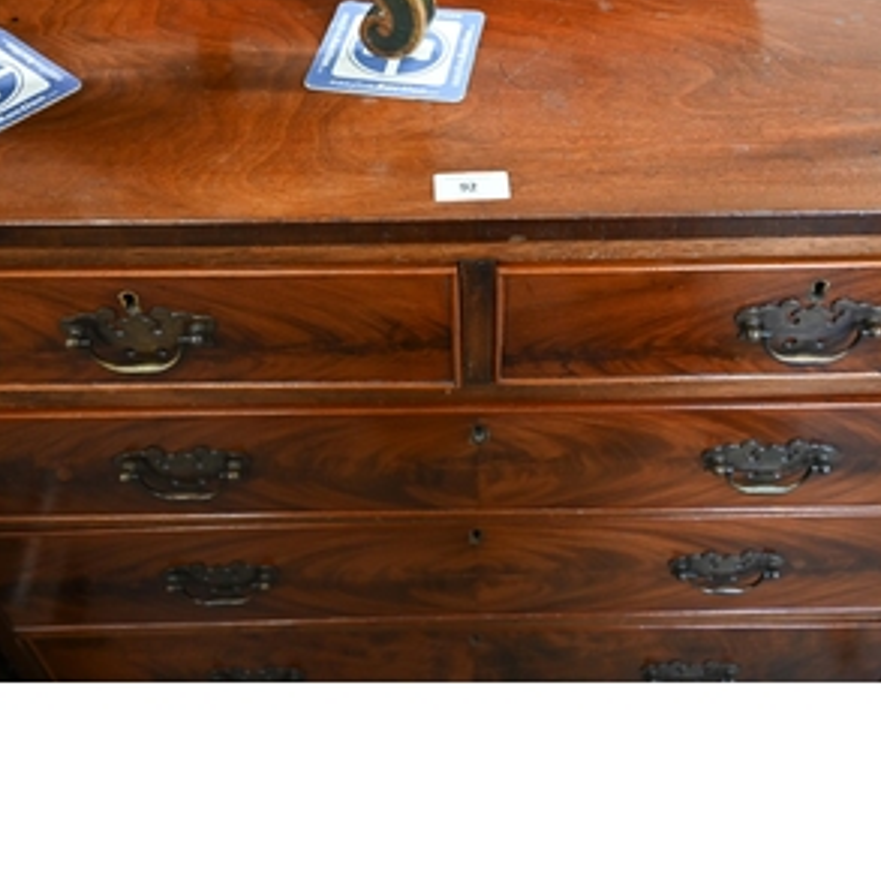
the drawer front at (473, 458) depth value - 908 millimetres
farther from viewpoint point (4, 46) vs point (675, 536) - point (675, 536)
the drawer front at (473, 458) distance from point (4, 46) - 407 millimetres
